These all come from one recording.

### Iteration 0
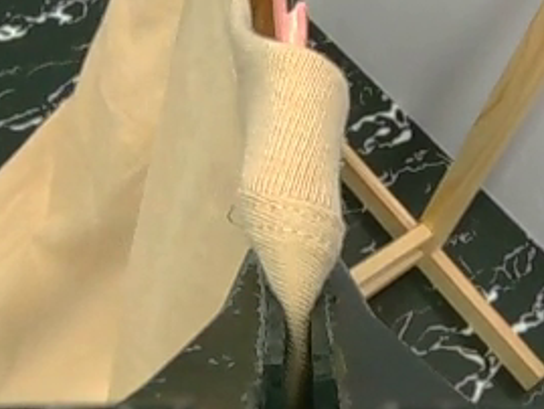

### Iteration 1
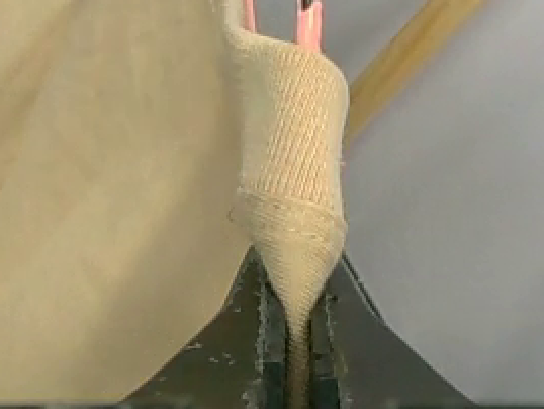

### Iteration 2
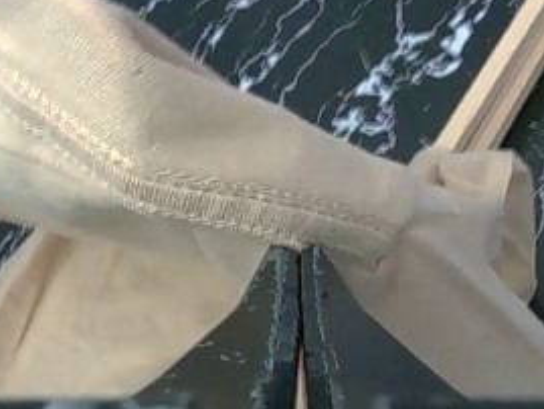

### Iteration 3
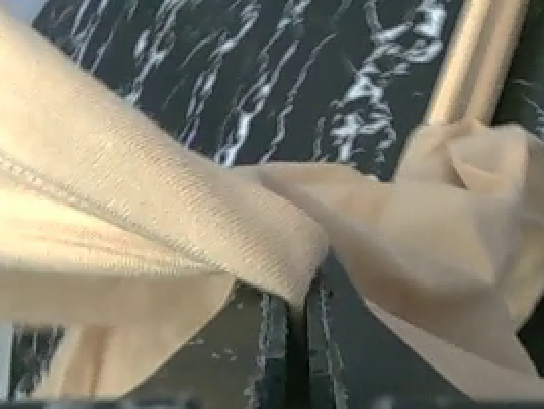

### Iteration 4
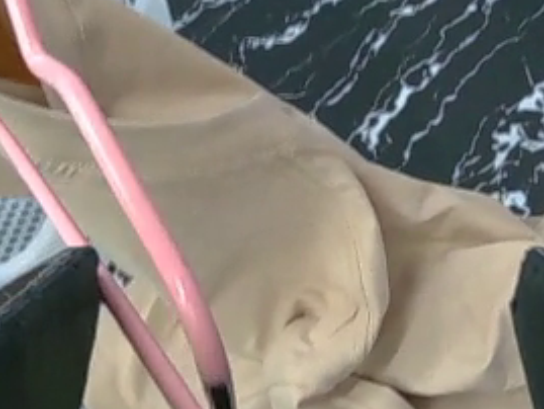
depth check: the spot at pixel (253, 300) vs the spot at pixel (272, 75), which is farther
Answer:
spot at pixel (272, 75)
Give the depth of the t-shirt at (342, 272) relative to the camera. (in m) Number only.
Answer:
0.352
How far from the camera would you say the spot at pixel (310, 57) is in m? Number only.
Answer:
0.672
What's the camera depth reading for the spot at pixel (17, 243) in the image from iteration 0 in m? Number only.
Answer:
0.555
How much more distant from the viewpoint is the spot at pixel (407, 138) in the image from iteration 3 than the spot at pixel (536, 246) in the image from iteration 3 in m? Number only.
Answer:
0.112
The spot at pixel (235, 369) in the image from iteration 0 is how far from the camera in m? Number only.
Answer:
0.089
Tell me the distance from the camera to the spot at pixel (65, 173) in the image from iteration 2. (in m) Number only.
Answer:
0.157
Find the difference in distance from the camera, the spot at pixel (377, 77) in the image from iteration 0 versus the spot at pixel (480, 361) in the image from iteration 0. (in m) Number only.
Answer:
0.136
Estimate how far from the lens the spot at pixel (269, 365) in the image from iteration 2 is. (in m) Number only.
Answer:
0.091
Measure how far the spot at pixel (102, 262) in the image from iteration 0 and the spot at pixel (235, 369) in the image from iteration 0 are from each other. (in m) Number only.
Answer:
0.452
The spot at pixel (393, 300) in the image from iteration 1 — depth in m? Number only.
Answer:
0.704
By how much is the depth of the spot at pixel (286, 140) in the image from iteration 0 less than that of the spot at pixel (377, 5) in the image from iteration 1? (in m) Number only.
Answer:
0.501
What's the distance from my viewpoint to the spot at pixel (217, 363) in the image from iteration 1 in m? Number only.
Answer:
0.092
